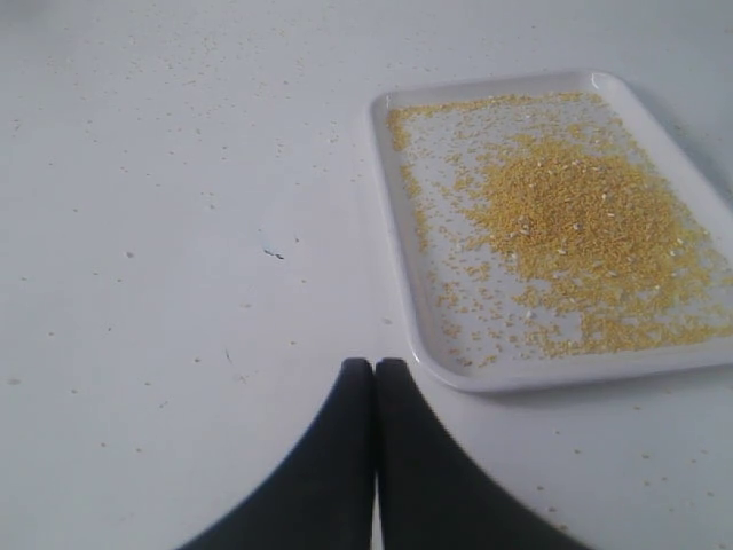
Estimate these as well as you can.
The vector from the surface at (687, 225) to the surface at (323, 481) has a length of 318 millimeters.
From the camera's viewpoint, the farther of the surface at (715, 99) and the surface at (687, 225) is the surface at (715, 99).
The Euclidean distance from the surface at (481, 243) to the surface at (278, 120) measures 189 millimeters.
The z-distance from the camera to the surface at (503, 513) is 66 millimeters.
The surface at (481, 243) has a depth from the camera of 320 millimeters.
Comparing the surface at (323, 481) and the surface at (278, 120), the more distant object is the surface at (278, 120).
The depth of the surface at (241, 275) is 311 millimeters.
